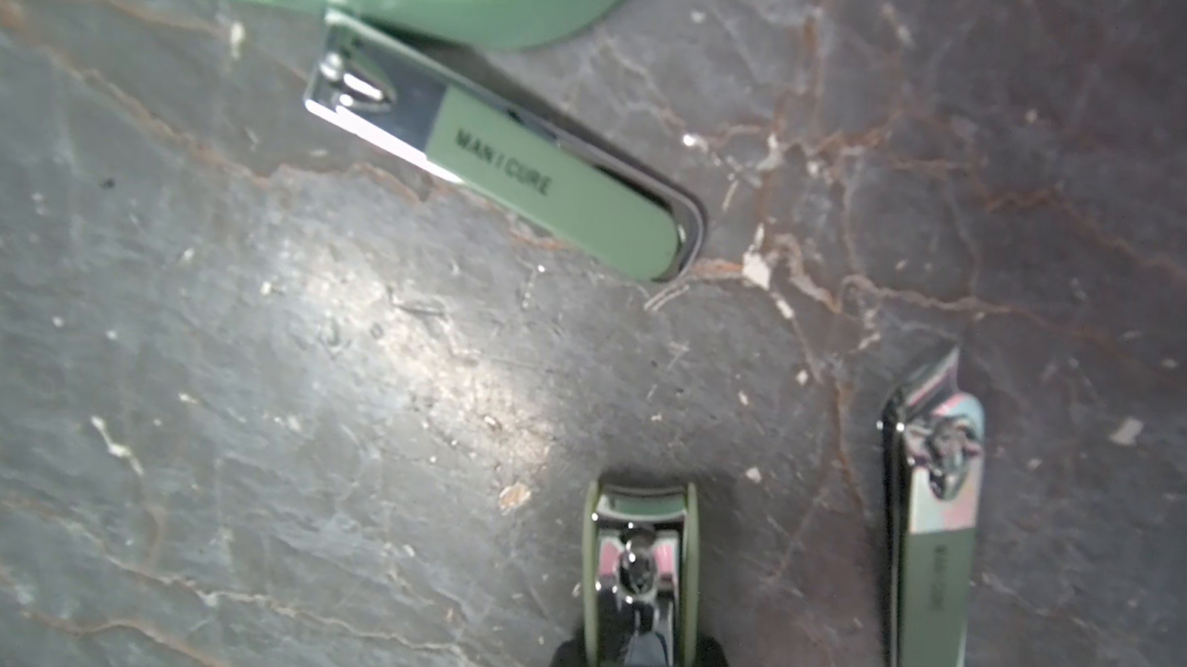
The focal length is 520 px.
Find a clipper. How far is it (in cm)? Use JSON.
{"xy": [381, 90], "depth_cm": 7.4}
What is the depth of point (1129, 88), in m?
0.07
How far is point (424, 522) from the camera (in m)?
0.09
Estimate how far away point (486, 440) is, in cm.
9.0
